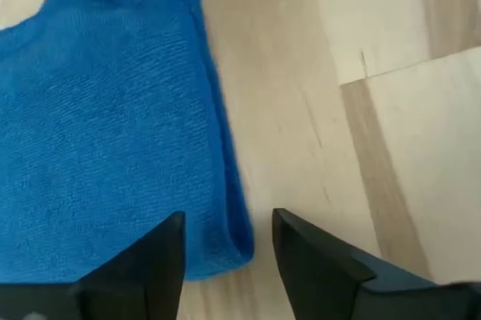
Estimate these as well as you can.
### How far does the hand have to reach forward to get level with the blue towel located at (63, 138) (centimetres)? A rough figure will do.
Approx. 6 centimetres.

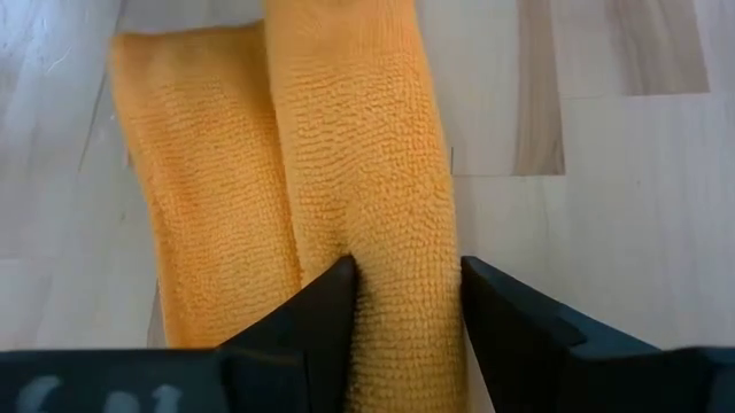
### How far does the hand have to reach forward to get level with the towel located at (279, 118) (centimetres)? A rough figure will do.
Approx. 3 centimetres.

